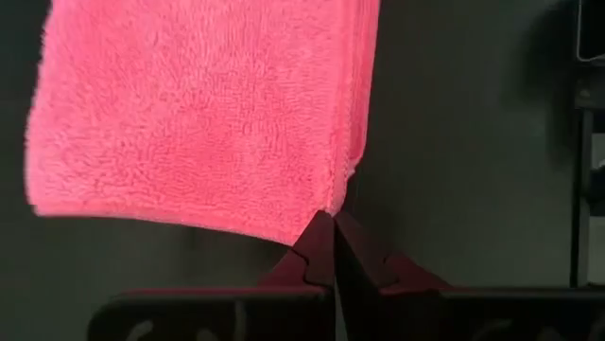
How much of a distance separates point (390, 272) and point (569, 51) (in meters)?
0.189

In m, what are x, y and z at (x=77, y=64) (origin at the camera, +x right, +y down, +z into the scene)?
(-0.104, -0.050, 0.138)

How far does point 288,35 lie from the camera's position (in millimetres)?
139

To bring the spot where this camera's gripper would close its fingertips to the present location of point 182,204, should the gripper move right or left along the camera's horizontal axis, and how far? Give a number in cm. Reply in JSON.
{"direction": "left", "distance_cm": 6.4}

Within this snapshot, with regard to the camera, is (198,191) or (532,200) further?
(532,200)

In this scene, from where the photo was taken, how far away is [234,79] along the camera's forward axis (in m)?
0.139

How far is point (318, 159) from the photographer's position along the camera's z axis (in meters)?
0.133

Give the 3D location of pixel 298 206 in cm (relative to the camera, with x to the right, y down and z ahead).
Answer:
(-0.3, 1.4, 13.1)

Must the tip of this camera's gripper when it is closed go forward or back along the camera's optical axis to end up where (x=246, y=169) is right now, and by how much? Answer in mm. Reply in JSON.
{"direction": "forward", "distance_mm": 25}

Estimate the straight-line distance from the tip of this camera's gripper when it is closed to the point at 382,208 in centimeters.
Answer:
5.6

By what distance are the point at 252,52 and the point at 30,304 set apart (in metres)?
0.157

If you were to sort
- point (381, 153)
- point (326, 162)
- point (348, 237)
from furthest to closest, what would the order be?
1. point (381, 153)
2. point (326, 162)
3. point (348, 237)

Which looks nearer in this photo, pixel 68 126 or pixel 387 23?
pixel 68 126

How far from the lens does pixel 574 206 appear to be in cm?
16.4

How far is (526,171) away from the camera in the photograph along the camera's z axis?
0.164 m

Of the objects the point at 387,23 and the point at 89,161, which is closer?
the point at 89,161

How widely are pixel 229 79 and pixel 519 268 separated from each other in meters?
0.178

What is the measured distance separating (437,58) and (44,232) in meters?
0.215

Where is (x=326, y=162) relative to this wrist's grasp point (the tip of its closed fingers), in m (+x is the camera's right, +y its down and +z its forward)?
(-0.001, -0.024, 0.023)

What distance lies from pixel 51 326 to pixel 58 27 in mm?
139

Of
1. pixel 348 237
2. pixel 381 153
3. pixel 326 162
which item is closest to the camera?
pixel 348 237

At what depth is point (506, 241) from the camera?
0.533ft

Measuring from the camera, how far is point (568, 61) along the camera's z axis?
0.169m

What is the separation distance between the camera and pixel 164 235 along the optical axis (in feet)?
0.489

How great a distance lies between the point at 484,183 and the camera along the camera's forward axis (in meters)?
0.162

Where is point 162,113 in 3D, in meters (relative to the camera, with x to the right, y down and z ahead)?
(-0.065, -0.027, 0.138)
